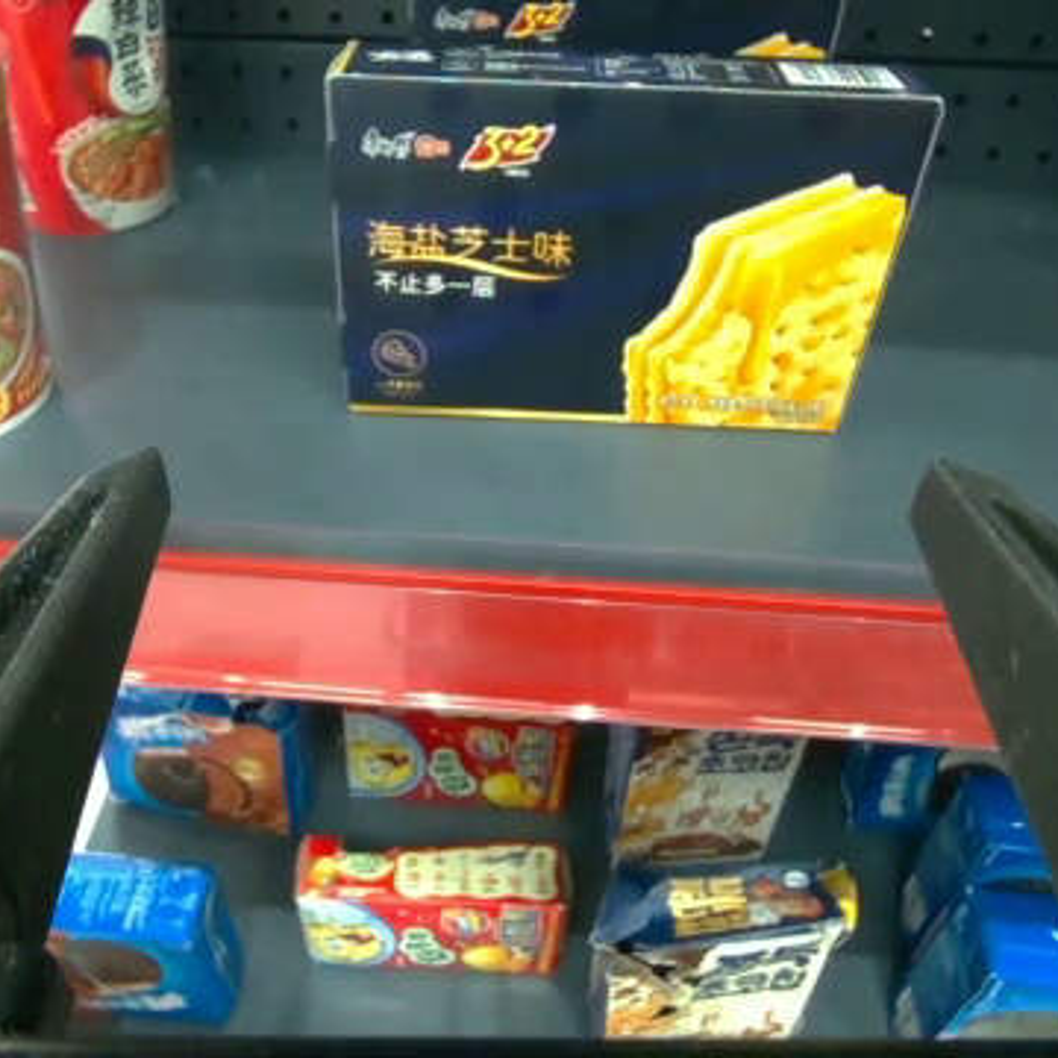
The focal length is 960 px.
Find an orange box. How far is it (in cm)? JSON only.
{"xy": [454, 906], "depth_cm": 50.3}
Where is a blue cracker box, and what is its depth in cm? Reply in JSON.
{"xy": [148, 944], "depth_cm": 47.2}
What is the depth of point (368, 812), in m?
0.617
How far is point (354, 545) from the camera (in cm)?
25.3
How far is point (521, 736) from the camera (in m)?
0.593
